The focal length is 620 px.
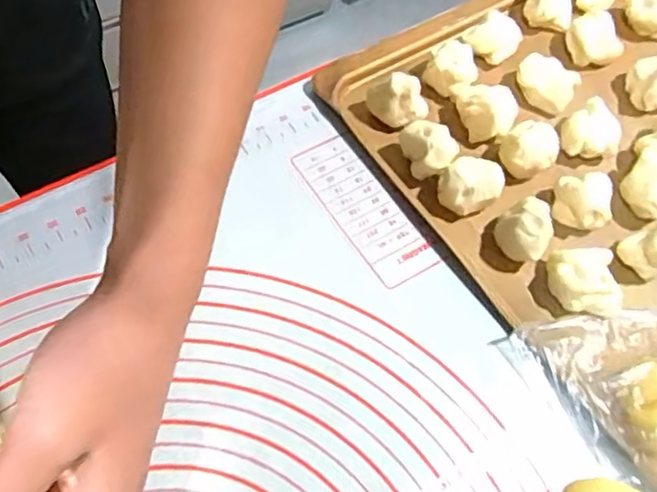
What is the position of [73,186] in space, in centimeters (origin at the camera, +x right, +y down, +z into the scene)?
(-17.0, -4.0, 40.1)

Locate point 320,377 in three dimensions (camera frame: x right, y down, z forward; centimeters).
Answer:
(-0.5, 7.8, 36.3)

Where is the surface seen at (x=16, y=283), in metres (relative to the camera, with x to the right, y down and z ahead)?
(-0.193, 0.023, 0.363)

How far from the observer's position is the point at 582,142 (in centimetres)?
44.0

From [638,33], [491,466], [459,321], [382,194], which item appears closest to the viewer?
[491,466]

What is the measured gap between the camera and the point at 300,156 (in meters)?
0.438

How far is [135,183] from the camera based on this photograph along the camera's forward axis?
25.4cm

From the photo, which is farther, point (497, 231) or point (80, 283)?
point (497, 231)

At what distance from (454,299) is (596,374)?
0.088 m

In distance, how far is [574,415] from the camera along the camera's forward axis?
35.7cm

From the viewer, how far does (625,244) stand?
0.406 metres

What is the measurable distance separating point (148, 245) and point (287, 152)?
219 mm

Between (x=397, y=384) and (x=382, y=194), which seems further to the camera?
(x=382, y=194)

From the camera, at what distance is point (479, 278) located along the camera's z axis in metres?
0.398

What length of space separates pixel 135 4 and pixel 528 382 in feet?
0.961

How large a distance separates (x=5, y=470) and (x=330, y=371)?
0.675ft

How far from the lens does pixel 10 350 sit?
33.7 centimetres

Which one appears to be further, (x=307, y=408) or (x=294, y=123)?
(x=294, y=123)

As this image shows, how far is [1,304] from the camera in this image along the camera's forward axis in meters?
0.352

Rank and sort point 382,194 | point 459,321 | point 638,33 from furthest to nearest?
point 638,33 → point 382,194 → point 459,321

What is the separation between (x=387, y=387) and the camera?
1.188ft

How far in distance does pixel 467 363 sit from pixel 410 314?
4.4 centimetres
